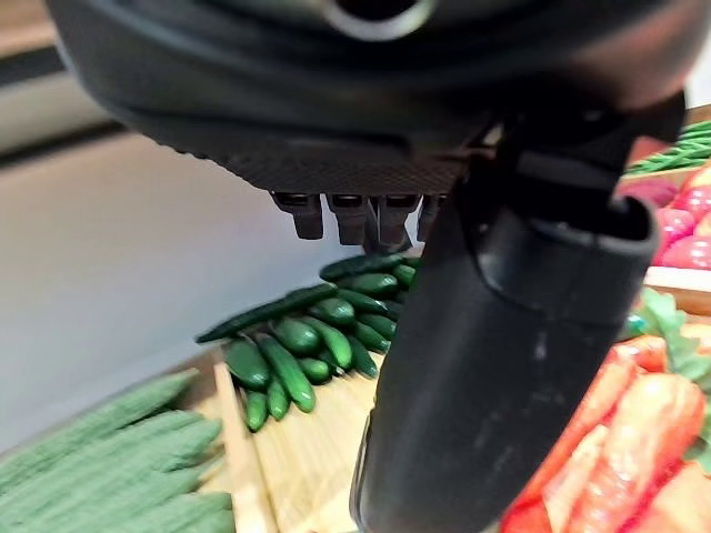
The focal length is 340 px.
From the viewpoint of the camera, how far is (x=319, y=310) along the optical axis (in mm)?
502

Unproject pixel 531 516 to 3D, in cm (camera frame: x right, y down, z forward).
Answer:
(8.2, 12.1, 17.3)

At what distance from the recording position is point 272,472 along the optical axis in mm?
317

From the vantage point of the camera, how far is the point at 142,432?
1.335 feet

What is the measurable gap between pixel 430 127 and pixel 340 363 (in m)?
0.388

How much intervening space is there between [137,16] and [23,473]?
0.560 metres

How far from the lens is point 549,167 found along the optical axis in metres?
0.050

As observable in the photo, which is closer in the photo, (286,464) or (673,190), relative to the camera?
(286,464)

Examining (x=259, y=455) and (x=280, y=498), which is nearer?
(x=280, y=498)

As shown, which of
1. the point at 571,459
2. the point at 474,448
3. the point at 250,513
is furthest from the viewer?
the point at 250,513

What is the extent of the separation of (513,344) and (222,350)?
545 millimetres

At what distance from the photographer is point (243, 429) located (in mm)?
339

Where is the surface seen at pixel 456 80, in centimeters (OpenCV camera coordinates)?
(1.1, -2.6, 4.3)

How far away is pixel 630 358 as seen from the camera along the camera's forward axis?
0.733 feet

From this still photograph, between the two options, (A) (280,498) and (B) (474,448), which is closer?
(B) (474,448)

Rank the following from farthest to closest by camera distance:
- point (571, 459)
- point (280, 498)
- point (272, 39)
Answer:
1. point (280, 498)
2. point (571, 459)
3. point (272, 39)

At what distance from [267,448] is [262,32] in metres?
0.386

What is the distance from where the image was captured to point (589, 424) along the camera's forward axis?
0.196 meters

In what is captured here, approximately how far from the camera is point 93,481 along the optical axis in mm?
342

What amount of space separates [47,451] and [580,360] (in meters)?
0.564

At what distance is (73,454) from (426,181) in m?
0.531

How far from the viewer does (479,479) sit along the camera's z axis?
6.3 cm

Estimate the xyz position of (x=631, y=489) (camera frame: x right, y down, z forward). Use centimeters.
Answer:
(12.7, 10.2, 16.4)
